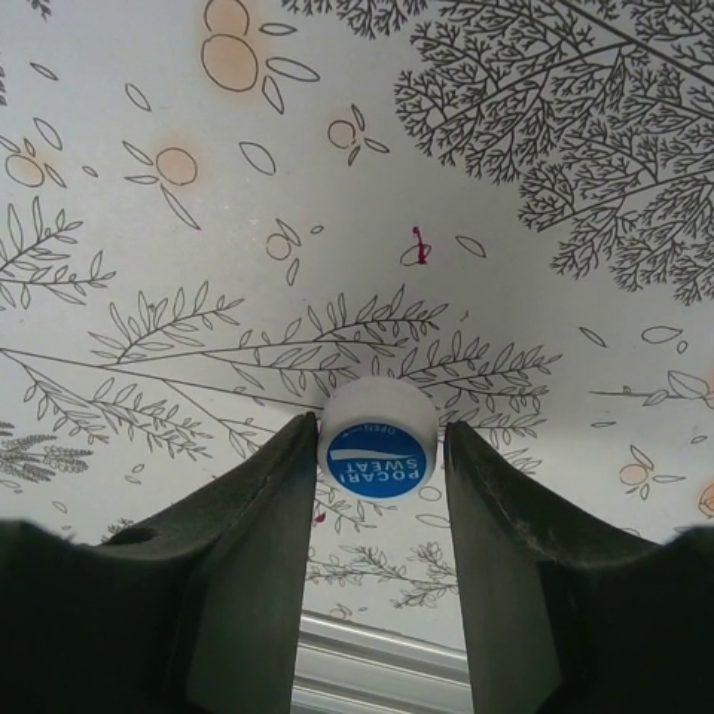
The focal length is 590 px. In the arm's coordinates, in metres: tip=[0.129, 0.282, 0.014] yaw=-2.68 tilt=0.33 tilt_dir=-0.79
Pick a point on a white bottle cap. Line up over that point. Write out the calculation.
White bottle cap: pixel (378, 441)
Where the gripper would land: (379, 429)
Offset right in the image: about 0.002 m
Offset up in the image: about 0.006 m, after correcting for the viewing angle (in raw pixels, the point is below the landing spot)
Image right, in the arm's axes = (cos(yaw), sin(yaw)) = (cos(-2.68), sin(-2.68)) = (-0.895, -0.445)
Image up, in the arm's axes = (-sin(yaw), cos(yaw)) = (0.445, -0.895)
Move = offset right * image right + offset up * image up = 0.002 * (-0.895, -0.445) + 0.006 * (0.445, -0.895) = (0.001, -0.006) m
Target = tip + move = (0.129, 0.282) + (0.001, -0.006) = (0.130, 0.276) m
Length of the move = sqrt(0.001^2 + (-0.006)^2) = 0.006 m
Already lined up (within 0.02 m)? 0.006 < 0.02, so yes
